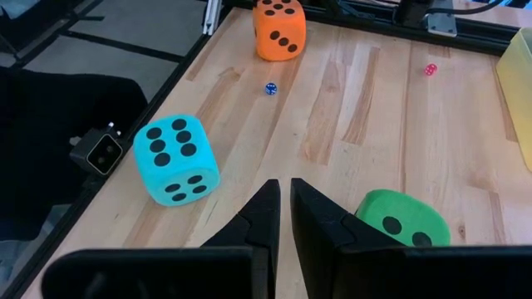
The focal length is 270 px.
Along the approach vector, what's the offset from the TCP to the tiny blue die seen at 270,88? Reply in plain English. -> Ignoring sideways offset, the tiny blue die seen at 270,88 is ahead of the fingertips along the tool axis by 34.9 cm.
How far do I need to slide sideways to line up with the tiny blue die seen at 270,88? Reply in plain English. -> Laterally, the tiny blue die seen at 270,88 lies away from the gripper tips by 0.1 cm left.
